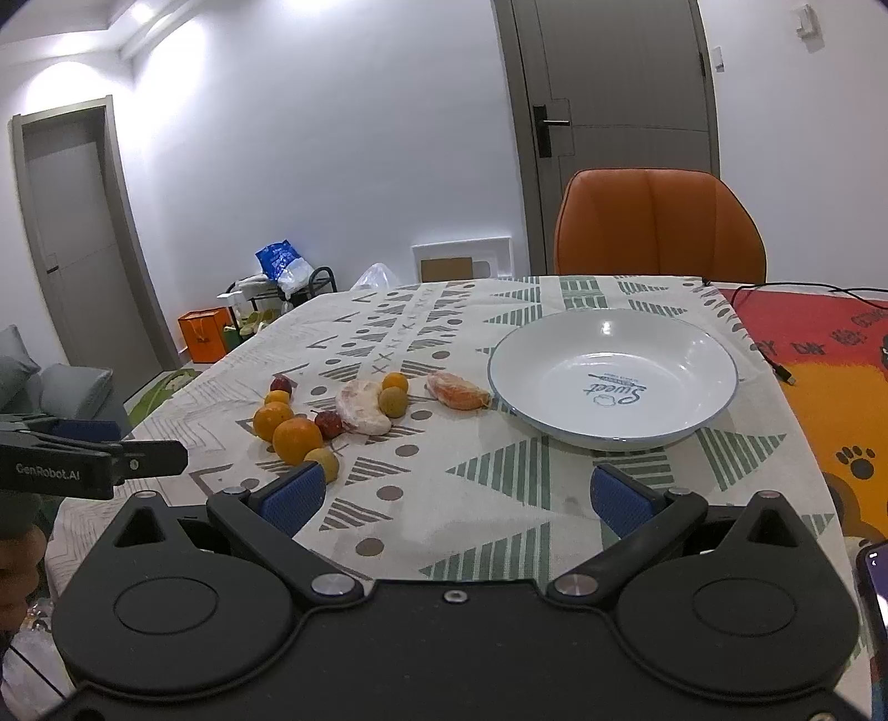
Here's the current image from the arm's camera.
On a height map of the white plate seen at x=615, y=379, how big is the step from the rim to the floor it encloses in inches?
Approx. 1.3in.

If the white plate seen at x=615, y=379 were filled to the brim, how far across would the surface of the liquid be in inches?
Approx. 7.5in.

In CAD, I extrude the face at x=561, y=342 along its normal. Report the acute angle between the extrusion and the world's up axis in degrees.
Approx. 43 deg.

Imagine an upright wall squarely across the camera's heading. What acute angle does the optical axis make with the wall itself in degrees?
Approx. 62 deg.

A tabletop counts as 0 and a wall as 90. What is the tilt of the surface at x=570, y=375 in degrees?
Approx. 3 deg.

